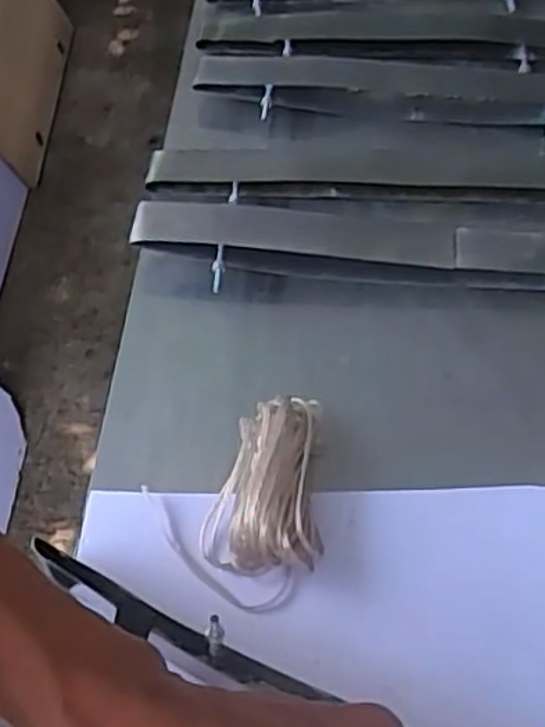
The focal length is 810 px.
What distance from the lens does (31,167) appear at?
178.3 centimetres

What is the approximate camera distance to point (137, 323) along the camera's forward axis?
66.2cm

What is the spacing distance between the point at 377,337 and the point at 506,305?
11.0cm

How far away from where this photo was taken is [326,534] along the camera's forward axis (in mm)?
529

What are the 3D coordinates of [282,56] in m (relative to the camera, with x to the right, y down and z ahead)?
(0.009, -0.295, 0.765)

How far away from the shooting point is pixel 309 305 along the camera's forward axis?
65.6cm

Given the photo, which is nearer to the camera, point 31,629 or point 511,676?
point 31,629

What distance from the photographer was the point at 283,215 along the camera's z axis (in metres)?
0.635

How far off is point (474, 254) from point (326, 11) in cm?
36.2

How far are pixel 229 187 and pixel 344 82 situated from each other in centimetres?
16.5

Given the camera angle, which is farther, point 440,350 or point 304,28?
point 304,28

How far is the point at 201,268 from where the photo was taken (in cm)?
65.8

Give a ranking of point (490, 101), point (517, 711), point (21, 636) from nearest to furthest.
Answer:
1. point (21, 636)
2. point (517, 711)
3. point (490, 101)

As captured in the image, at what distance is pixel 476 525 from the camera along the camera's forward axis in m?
0.533

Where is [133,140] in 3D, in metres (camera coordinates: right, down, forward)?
(-0.325, -0.523, 1.870)

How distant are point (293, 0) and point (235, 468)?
0.564 m

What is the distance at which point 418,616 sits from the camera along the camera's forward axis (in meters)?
0.513

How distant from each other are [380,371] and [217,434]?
131mm

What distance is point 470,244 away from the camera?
0.635m

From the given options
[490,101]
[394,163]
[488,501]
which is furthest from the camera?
[490,101]

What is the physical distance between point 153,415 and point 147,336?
8.7 centimetres

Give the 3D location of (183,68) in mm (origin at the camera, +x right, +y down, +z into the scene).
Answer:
(-85, -283, 764)
